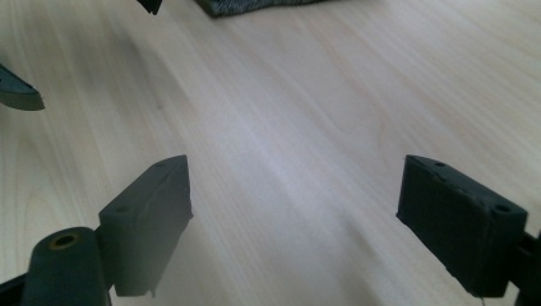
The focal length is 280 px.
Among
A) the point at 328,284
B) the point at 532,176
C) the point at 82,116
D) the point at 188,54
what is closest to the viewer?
the point at 328,284

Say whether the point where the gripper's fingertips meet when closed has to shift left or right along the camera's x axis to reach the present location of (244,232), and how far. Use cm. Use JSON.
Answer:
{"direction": "left", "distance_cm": 2.1}

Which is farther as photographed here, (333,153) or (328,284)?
(333,153)

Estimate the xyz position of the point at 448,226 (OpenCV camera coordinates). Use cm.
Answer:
(4.7, 2.0, 7.3)

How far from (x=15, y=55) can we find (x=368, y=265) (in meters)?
0.269

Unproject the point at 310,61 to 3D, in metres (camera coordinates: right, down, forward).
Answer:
(0.027, -0.060, 0.185)

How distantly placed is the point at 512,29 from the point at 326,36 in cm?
12.9

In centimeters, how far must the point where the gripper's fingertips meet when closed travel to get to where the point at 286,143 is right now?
4.5

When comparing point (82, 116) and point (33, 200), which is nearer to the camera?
point (33, 200)

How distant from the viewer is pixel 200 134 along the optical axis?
0.529ft

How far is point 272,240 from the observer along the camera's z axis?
132 millimetres

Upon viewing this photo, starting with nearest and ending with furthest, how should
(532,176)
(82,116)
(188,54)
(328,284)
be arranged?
(328,284), (532,176), (82,116), (188,54)

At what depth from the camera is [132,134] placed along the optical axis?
0.163 metres

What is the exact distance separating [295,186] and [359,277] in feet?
0.166

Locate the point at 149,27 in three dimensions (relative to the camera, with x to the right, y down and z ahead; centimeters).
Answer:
(-9.0, -9.4, 20.8)

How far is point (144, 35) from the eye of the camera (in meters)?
0.204

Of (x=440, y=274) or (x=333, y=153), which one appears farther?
(x=333, y=153)

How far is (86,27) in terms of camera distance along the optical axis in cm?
21.1

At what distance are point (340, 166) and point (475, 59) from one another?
0.406ft

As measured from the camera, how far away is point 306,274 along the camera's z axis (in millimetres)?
124

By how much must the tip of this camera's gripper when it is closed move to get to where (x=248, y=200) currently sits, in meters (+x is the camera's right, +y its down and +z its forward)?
(-0.020, 0.018, 0.029)

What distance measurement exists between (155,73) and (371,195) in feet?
0.512

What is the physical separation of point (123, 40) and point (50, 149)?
9.4cm

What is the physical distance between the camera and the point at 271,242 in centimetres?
13.1

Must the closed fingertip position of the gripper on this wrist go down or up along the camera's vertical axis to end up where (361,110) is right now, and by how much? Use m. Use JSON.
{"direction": "up", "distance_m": 0.032}

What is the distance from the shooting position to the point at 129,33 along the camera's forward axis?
20.6 cm

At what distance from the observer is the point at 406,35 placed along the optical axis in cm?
19.4
